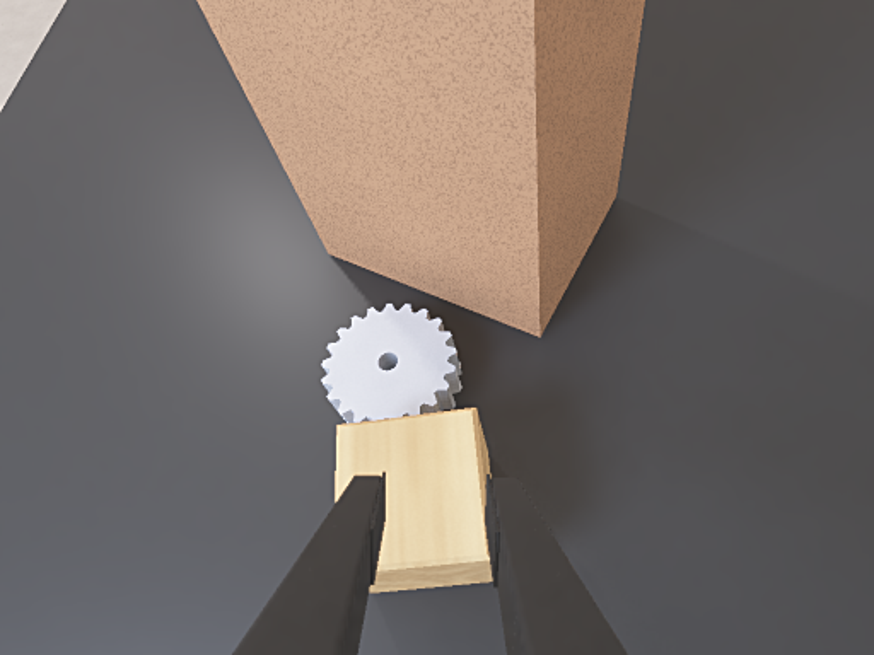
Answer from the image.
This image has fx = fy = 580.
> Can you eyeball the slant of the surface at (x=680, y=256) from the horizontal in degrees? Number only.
0
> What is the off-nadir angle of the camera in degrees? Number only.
32
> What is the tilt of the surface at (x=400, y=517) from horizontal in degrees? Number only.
0
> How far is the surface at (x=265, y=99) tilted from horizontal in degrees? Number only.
90
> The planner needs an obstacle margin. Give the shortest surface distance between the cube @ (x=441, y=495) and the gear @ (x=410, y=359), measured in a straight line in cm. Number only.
0.8
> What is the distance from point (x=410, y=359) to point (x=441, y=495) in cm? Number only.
6.8
